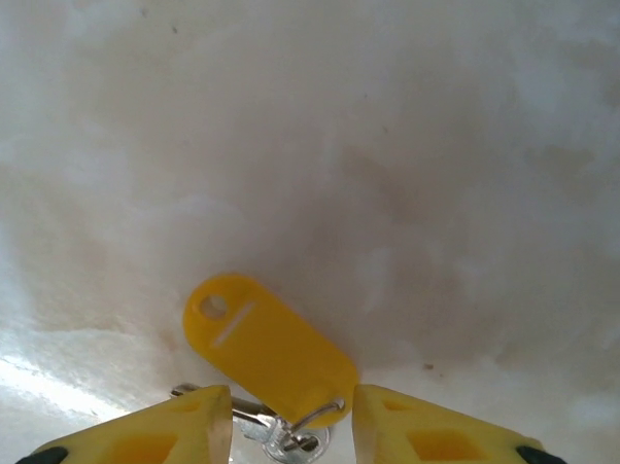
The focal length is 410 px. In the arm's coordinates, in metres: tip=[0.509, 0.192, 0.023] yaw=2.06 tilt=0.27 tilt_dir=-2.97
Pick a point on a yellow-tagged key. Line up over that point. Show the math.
Yellow-tagged key: pixel (241, 328)
Spot straight below the gripper: (290, 386)
Error right in the picture ≈ -0.012 m
Error up in the picture ≈ 0.016 m
Picture right, in the arm's axes = (cos(yaw), sin(yaw)) = (cos(2.06), sin(2.06)) = (-0.470, 0.883)
Picture up, in the arm's axes = (-sin(yaw), cos(yaw)) = (-0.883, -0.470)
Move = error right * picture right + error up * picture up = -0.012 * (-0.470, 0.883) + 0.016 * (-0.883, -0.470) = (-0.008, -0.018) m
New position = tip + move = (0.509, 0.192) + (-0.008, -0.018) = (0.501, 0.174) m
Length of the move = sqrt((-0.008)^2 + (-0.018)^2) = 0.01970 m
Lined up before the move (within 0.02 m)? 0.01970 < 0.02, so yes
